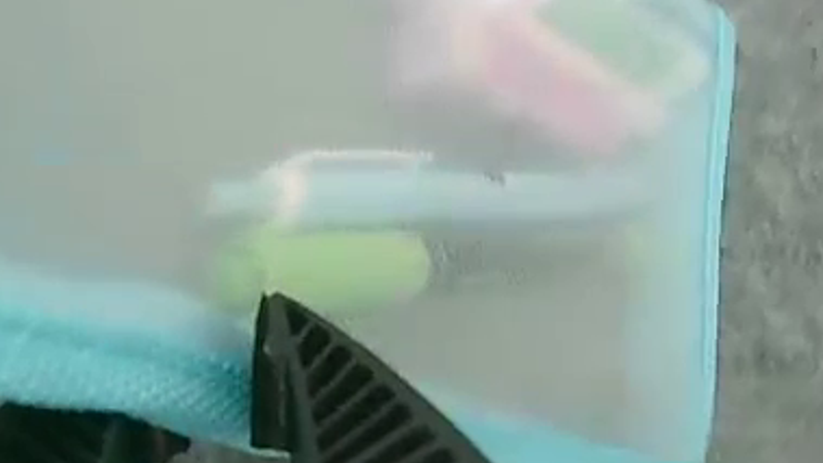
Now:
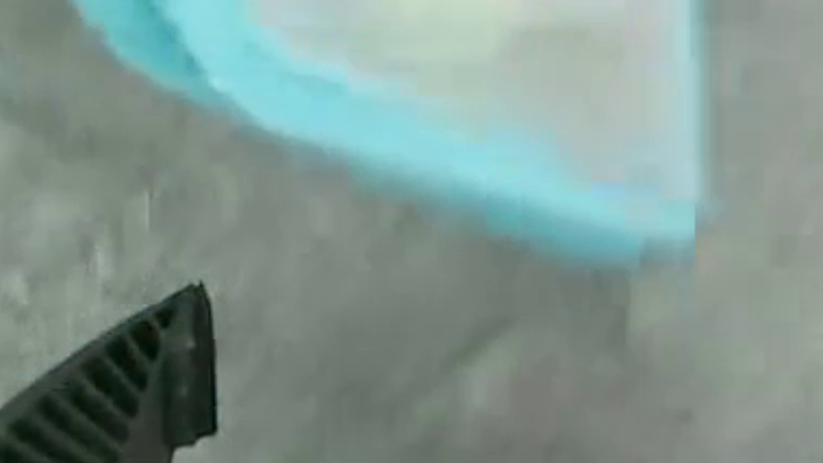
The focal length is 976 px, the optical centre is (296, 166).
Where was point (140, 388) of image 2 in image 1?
on the gripper
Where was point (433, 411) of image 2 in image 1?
out of view
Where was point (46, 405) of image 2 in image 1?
on the gripper
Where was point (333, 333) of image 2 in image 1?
out of view
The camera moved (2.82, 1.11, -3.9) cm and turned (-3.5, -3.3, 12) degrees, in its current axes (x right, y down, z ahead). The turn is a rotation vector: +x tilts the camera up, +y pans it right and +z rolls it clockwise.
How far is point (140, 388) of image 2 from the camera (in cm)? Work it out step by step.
Same point in image 1: it moves with the camera, so can't triangulate
Depth: about 11.5 cm
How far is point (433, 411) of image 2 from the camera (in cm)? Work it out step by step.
Same point in image 1: out of view, so can't triangulate
Depth: about 23.1 cm
